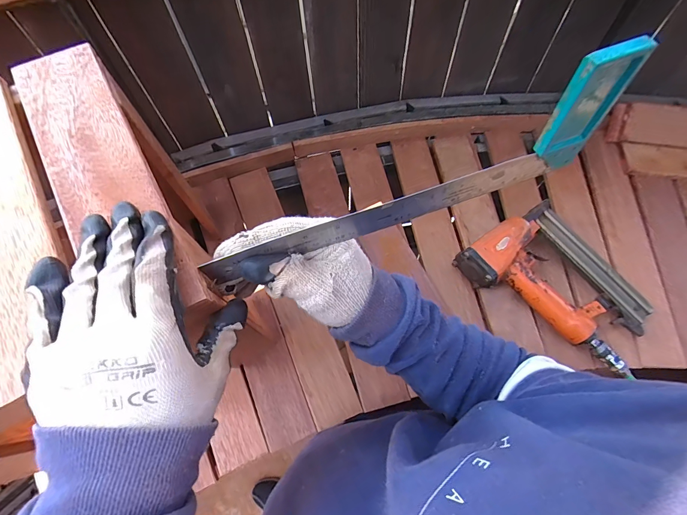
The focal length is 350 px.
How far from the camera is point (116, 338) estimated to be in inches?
7.46

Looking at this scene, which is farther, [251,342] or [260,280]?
[251,342]

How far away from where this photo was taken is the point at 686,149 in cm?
61.3

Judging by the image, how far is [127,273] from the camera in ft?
0.679

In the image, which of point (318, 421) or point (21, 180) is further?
point (318, 421)

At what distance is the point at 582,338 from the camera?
1.512ft

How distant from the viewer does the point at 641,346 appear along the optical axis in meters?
0.490

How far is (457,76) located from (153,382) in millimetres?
655

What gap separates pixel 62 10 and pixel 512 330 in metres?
0.653

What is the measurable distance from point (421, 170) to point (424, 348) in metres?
0.380

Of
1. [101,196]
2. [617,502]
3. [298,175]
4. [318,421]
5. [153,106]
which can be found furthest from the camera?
[298,175]

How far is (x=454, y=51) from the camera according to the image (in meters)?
0.579

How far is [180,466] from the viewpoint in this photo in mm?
190

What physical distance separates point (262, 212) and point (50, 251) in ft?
1.154

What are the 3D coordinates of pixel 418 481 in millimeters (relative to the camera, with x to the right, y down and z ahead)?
(47, 142, 221)

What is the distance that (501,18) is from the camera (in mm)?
543

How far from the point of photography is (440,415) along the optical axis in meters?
0.372

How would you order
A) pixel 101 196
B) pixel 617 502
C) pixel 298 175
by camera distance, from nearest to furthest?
1. pixel 617 502
2. pixel 101 196
3. pixel 298 175

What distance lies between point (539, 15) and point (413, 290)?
54.0cm

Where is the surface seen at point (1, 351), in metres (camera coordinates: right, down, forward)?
(-0.207, 0.057, 0.211)

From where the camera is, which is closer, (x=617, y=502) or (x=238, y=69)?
(x=617, y=502)

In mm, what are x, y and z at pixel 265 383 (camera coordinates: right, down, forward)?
(-106, 173, 477)

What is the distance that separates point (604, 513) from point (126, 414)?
0.772 feet
